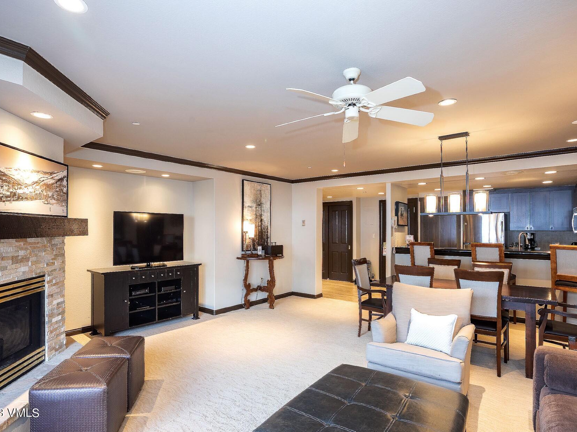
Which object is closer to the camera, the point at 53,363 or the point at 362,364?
the point at 53,363

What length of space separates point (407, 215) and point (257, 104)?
5.53m

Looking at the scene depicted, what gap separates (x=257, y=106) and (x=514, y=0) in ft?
6.22

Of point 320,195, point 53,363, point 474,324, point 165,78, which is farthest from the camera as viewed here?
point 320,195

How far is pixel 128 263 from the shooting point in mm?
4894

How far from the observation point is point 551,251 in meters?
4.45

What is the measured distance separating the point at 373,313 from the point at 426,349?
1.95 meters

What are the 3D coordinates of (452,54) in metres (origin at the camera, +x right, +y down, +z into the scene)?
(1.00, -0.98, 2.05)

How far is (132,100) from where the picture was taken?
2.80 meters

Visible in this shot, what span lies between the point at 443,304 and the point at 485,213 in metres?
1.68

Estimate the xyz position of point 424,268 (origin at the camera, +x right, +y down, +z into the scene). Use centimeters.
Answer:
(156, 60, 385)

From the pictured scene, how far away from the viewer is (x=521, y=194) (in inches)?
283

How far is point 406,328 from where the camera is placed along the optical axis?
314cm

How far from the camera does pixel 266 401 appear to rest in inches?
112

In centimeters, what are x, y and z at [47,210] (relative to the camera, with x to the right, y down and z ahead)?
(-202, -5, 286)

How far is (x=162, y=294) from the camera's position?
5.17m

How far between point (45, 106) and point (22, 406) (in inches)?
78.4

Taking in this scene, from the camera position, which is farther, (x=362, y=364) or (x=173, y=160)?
(x=173, y=160)

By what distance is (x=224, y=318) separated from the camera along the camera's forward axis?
5.47 metres

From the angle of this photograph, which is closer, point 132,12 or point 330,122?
point 132,12

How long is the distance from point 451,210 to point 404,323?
1931mm

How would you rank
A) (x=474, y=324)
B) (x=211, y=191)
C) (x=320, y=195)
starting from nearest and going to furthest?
(x=474, y=324) < (x=211, y=191) < (x=320, y=195)

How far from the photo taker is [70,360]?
2.59 meters
